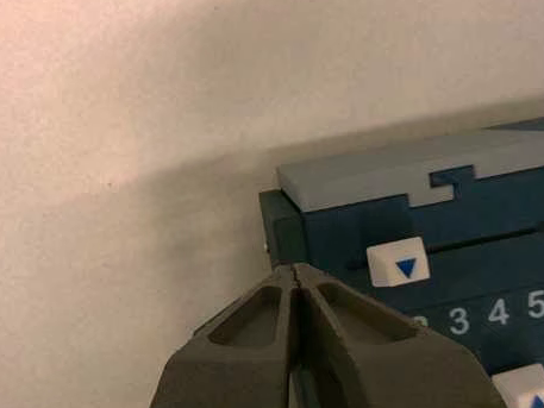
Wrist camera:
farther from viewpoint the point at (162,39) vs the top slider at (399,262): point at (162,39)
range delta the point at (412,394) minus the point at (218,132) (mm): -182
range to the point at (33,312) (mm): 260
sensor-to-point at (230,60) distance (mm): 250
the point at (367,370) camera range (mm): 79
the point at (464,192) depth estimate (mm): 180
